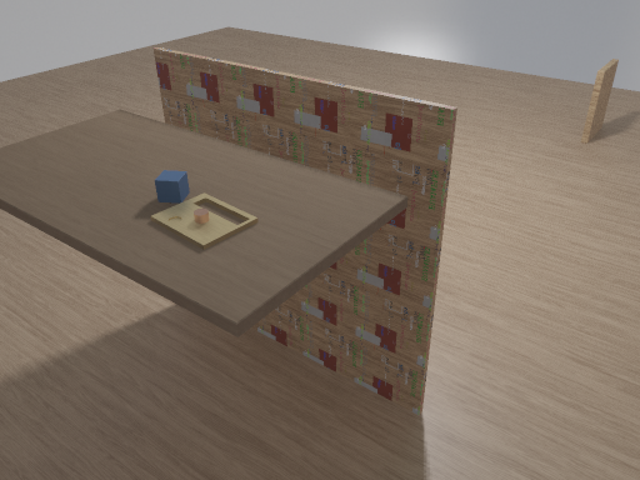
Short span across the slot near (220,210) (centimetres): 3.4
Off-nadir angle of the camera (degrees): 59
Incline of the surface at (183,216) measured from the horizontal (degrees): 3
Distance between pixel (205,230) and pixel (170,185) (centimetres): 17.0
